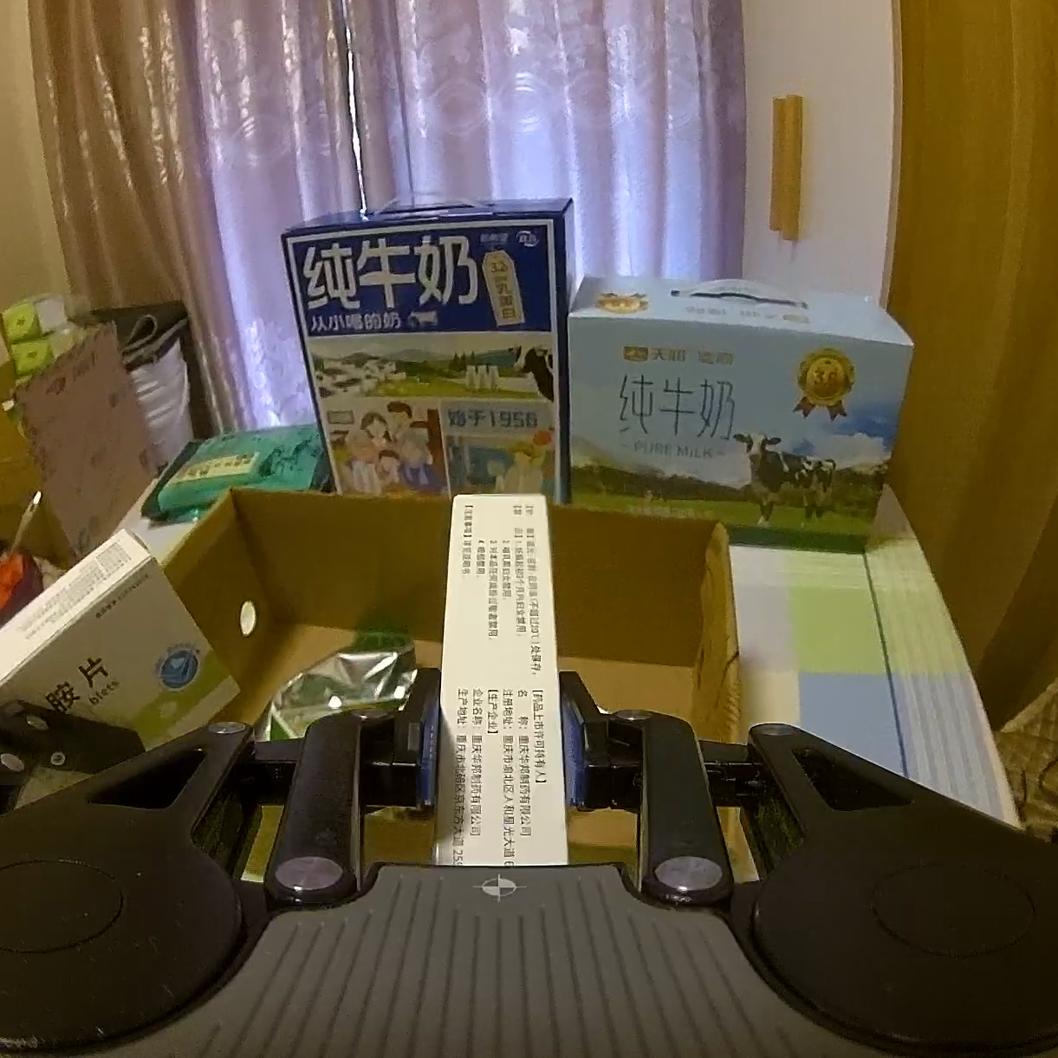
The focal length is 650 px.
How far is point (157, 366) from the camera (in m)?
1.378
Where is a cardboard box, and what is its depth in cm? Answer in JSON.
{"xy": [429, 316], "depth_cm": 49.0}
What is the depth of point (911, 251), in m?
0.483
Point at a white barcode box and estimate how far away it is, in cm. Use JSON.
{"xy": [501, 789], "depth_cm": 10.9}
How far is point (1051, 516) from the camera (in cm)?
59.5
